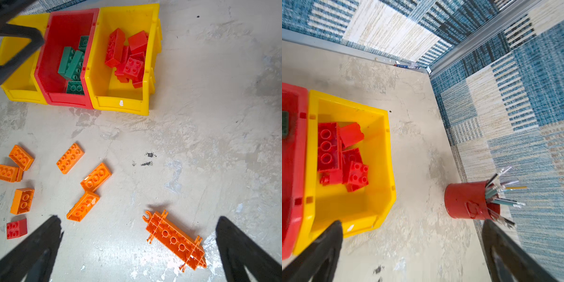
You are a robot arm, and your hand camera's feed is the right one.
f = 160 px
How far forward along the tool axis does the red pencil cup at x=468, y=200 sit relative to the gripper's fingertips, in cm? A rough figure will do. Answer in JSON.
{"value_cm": 23}
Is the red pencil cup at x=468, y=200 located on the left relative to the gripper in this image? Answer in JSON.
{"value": false}
